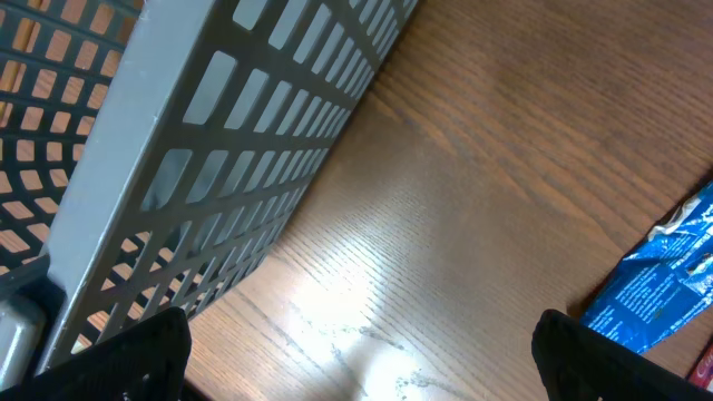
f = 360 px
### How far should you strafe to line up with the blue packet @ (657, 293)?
Taken left-right from the claw, the blue packet @ (657, 293) is located 23.0 cm right.

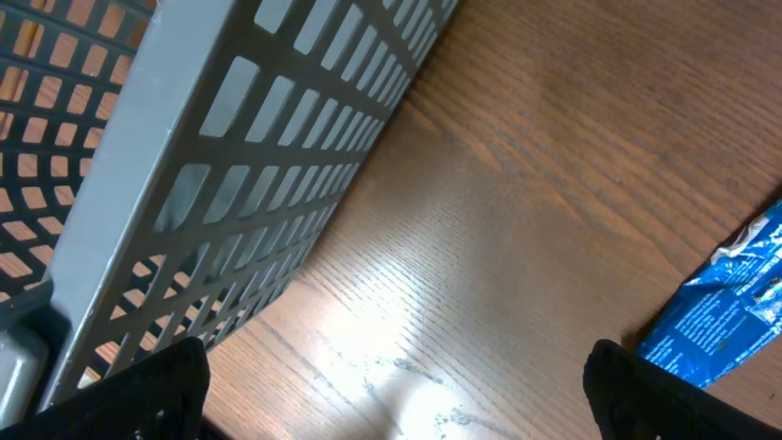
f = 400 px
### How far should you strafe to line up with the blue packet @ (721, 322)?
Taken left-right from the claw, the blue packet @ (721, 322) is located 22.9 cm right.

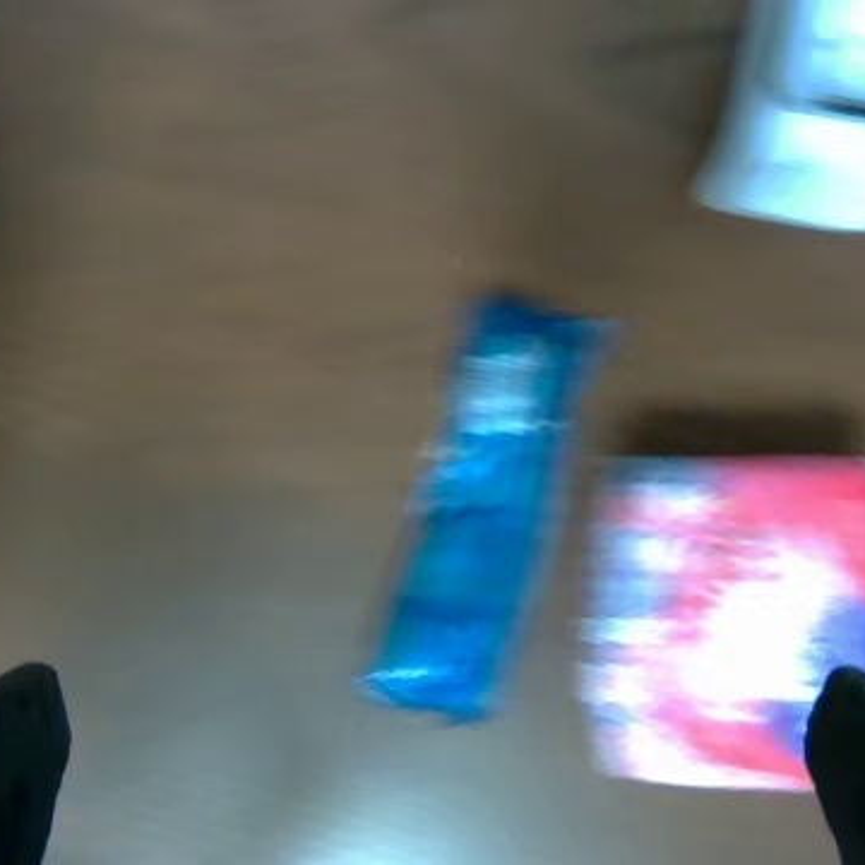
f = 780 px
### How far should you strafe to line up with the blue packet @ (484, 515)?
Taken left-right from the claw, the blue packet @ (484, 515) is located 2.3 cm right.

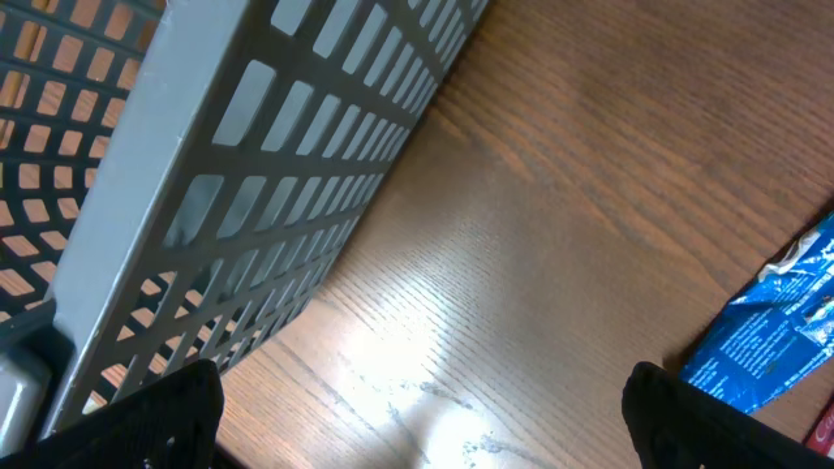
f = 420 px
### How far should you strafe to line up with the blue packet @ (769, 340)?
Taken left-right from the claw, the blue packet @ (769, 340) is located 22.9 cm right.

